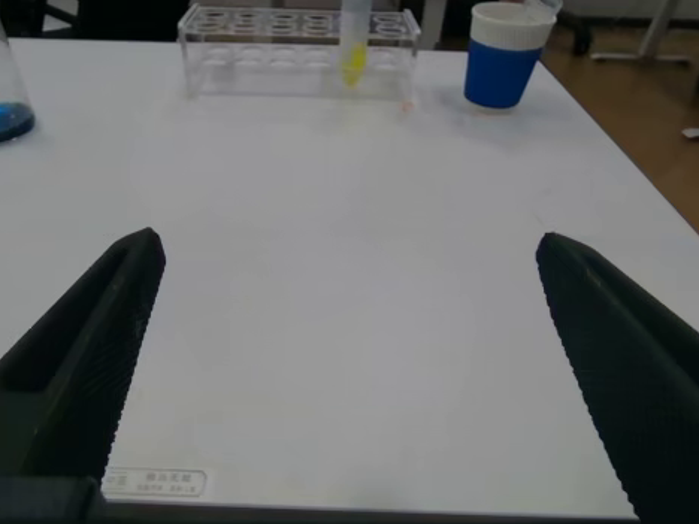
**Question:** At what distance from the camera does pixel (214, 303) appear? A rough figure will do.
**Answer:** Roughly 30 cm

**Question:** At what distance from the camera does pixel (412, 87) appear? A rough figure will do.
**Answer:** Roughly 56 cm

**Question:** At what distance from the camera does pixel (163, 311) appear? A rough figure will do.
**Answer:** Roughly 29 cm

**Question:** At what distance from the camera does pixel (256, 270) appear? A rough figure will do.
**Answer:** Roughly 32 cm

